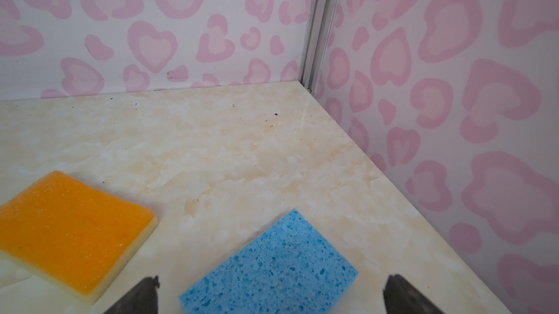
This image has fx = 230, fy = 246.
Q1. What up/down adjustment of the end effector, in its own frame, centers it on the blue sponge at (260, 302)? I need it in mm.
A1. down by 76

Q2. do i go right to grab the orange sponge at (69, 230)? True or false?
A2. False

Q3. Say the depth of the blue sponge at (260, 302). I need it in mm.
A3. 168

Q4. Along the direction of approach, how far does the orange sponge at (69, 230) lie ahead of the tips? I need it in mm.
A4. 80

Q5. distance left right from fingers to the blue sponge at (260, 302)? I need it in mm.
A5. left by 6

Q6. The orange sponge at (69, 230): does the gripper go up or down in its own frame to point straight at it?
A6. down

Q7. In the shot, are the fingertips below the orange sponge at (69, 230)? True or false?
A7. True

